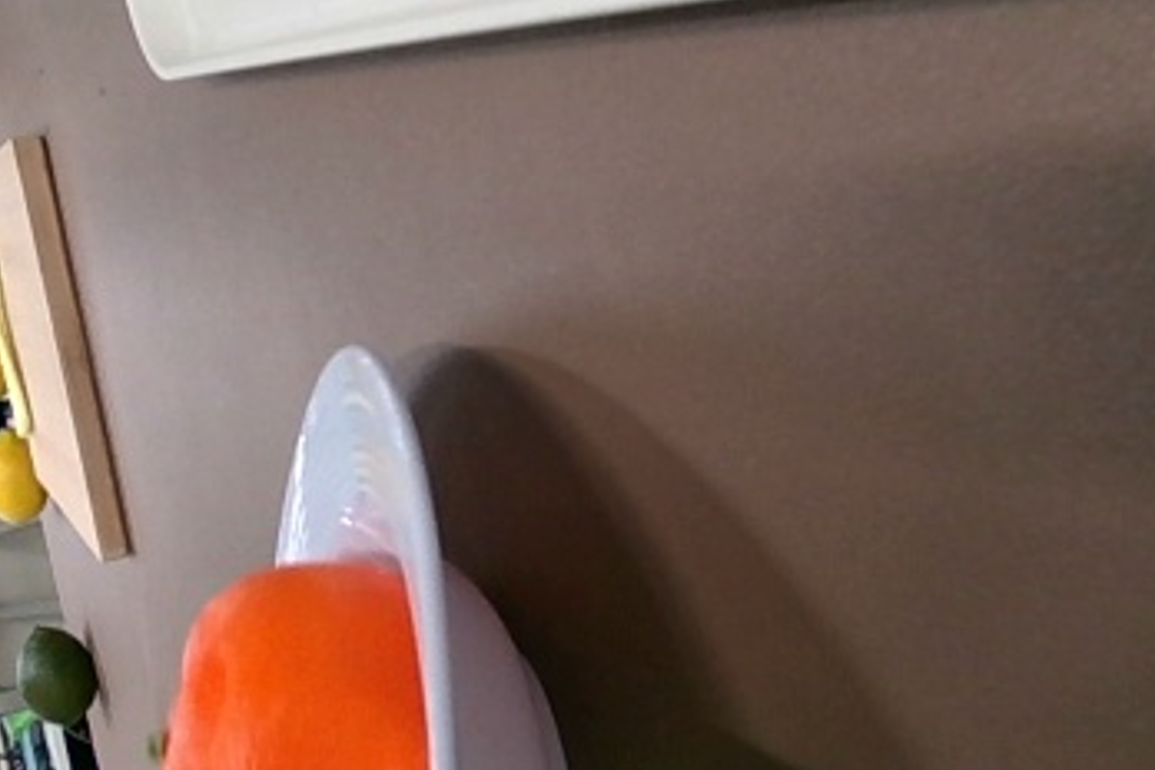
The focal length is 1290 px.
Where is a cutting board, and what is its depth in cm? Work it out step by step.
Location: (11, 190)
Edges: (4, 148), (89, 548)
Span in pixels = sqrt((89 - 4)^2 + (548 - 148)^2) = 409 px
Real span ≈ 23.9 cm
Distance = focal length * real span / span in pixels = 1290 * 23.9 / 409 = 75.4 cm
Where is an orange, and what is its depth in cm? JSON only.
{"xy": [300, 728], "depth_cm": 19.8}
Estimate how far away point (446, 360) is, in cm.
25.4
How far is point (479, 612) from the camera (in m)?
0.205
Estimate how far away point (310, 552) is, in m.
0.258
